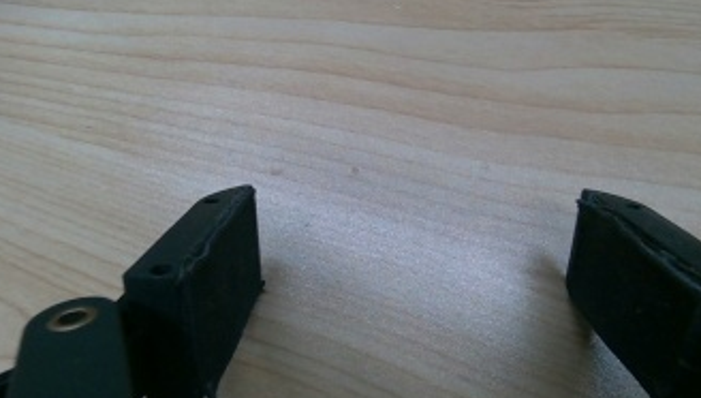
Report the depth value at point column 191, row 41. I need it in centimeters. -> It's about 14.3 centimeters away.
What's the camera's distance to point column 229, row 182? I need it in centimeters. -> Maybe 11.9 centimeters.
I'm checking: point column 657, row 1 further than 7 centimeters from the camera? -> yep
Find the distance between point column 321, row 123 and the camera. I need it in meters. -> Around 0.126 meters.
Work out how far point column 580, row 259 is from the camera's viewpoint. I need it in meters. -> It's roughly 0.085 meters from the lens.
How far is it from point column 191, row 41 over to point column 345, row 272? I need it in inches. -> Close to 3.5 inches.
